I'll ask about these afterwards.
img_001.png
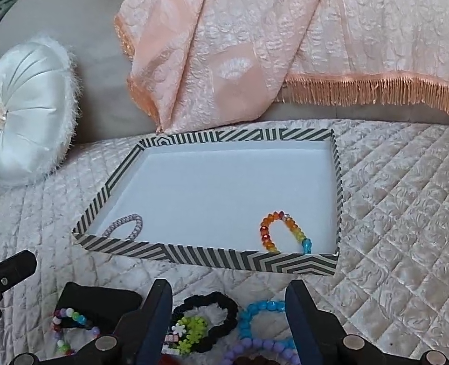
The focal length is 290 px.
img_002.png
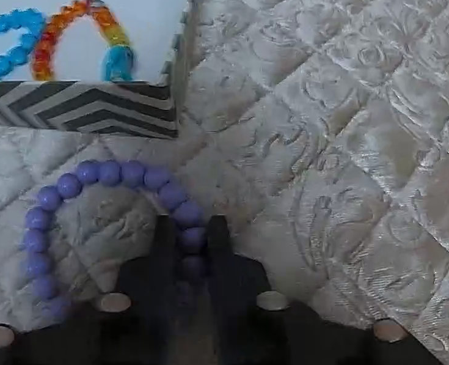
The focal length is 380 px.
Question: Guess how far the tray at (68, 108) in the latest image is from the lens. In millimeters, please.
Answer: 130

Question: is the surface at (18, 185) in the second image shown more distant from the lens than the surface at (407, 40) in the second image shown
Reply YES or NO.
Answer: NO

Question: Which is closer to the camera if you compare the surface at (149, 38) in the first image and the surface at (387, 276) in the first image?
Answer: surface at (387, 276) in the first image

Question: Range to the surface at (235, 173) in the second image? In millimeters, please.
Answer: 139

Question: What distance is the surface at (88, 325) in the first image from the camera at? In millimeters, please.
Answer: 236

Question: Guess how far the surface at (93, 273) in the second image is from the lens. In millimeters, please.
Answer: 123

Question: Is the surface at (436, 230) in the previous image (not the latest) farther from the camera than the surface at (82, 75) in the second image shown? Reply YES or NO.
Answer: YES

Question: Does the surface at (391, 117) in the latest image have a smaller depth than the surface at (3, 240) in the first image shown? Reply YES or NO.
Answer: YES

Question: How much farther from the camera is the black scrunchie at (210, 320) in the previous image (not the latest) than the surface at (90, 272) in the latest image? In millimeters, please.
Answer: 126

